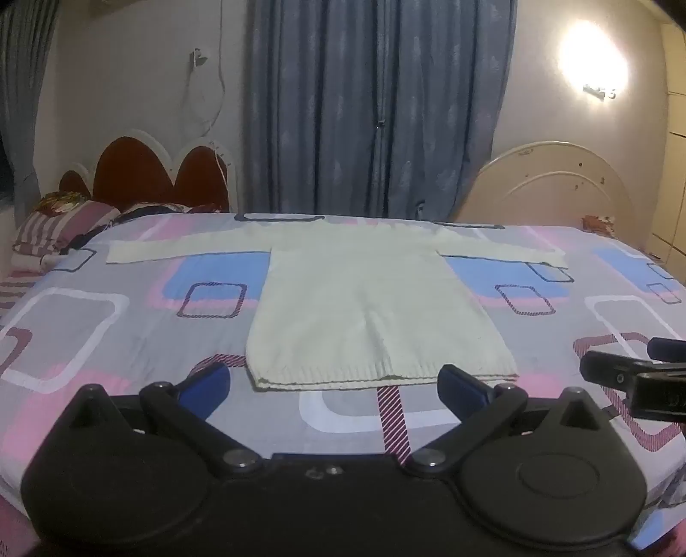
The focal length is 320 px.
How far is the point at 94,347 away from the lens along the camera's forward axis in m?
0.360

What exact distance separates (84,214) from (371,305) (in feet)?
5.347

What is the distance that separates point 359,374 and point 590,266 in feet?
2.440

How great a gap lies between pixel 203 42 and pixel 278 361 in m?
1.830

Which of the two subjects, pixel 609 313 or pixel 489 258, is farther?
pixel 489 258

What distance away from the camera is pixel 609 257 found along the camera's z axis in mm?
723

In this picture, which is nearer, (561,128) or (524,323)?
(524,323)

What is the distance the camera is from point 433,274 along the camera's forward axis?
0.597 m

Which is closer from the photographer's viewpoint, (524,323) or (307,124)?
(524,323)

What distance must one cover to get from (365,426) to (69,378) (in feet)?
1.257

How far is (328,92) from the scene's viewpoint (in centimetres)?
135.9

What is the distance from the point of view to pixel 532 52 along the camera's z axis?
1212 millimetres

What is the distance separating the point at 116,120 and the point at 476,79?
6.792 feet

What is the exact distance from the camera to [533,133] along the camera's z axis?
57.32 inches

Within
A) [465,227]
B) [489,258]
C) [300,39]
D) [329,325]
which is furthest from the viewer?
[300,39]

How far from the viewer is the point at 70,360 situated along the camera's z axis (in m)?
0.326

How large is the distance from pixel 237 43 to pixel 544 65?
1788 mm

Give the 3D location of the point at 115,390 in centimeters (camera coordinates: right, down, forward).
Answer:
(-26.7, 12.2, 30.7)

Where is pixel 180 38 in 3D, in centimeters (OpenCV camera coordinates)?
(-87.9, -142.6, 122.2)

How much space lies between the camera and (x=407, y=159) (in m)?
1.512

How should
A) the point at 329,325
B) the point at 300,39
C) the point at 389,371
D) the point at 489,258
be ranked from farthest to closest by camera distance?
the point at 300,39 > the point at 489,258 > the point at 329,325 > the point at 389,371

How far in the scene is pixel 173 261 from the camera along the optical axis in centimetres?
60.1

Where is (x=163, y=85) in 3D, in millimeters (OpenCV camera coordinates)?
(-984, -1174, 1354)
